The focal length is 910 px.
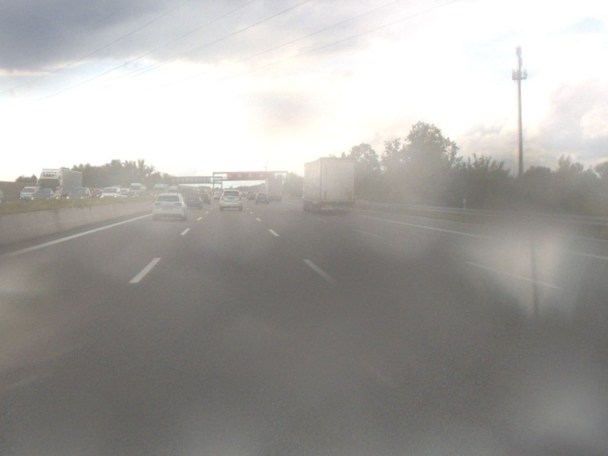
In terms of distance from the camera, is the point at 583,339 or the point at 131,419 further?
the point at 583,339

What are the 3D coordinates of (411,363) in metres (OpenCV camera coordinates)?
(0.98, 1.18, 8.51)

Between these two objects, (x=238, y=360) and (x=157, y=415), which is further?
(x=238, y=360)

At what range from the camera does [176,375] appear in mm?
7661

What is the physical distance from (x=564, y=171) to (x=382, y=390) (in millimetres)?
51657

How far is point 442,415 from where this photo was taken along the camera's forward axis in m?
6.59

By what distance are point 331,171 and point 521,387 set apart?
2279 inches

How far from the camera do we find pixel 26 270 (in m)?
17.9

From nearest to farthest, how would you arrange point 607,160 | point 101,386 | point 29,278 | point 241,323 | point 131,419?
point 131,419 → point 101,386 → point 241,323 → point 29,278 → point 607,160

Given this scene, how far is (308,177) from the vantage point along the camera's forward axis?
6538 cm

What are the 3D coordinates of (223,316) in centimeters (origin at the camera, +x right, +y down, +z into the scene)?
(-101, 106, 1149)

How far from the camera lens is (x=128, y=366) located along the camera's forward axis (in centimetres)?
802

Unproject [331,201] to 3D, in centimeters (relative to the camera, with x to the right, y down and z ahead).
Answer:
(196, -180, 6526)

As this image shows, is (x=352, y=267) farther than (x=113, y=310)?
Yes

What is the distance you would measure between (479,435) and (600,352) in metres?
3.69

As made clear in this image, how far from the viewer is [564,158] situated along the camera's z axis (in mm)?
56447

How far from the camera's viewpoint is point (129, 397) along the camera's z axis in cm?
689

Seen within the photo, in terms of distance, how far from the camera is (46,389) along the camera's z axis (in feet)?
23.4

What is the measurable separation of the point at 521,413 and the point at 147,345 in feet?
13.3

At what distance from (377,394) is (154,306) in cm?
580

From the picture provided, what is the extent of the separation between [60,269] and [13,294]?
187 inches

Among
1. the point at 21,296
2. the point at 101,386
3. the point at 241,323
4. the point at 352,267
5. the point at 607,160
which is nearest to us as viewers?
the point at 101,386

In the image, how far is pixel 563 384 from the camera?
7.76 m
